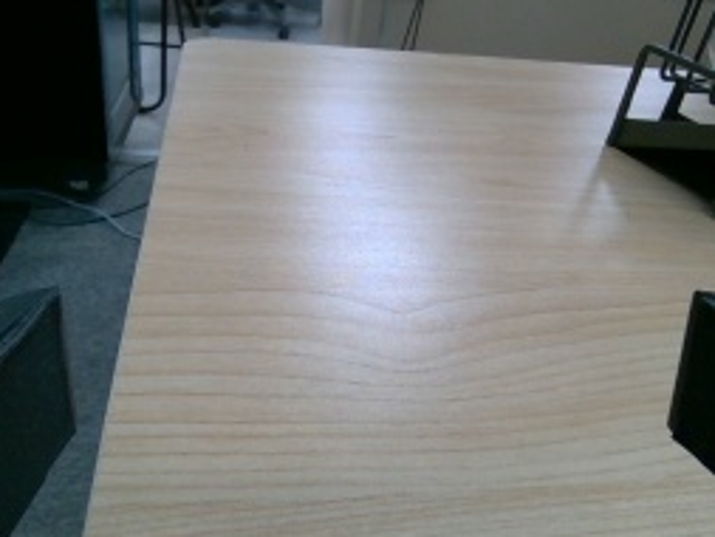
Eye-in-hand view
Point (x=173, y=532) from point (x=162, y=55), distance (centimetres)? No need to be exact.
231cm.
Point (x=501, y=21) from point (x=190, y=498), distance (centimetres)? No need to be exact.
172cm.
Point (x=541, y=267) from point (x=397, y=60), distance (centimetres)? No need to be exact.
29cm.
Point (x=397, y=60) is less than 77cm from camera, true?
Yes.
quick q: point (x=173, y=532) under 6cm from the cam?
No.
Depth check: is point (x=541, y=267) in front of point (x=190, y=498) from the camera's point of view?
No.
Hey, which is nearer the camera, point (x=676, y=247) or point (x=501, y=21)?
Point (x=676, y=247).
